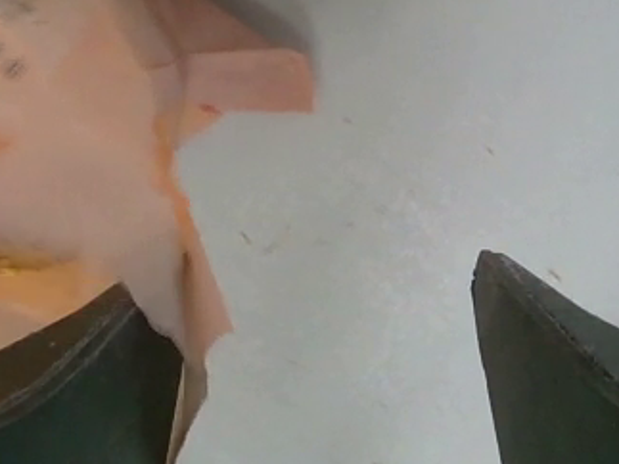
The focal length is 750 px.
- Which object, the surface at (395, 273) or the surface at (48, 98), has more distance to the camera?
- the surface at (395, 273)
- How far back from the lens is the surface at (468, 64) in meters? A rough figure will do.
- roughly 0.30 meters
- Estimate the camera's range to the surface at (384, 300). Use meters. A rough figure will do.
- roughly 0.34 meters
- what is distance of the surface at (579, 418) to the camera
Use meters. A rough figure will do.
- roughly 0.09 meters
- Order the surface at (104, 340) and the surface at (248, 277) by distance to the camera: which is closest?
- the surface at (104, 340)
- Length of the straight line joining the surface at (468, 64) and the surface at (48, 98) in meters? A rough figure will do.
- roughly 0.19 meters
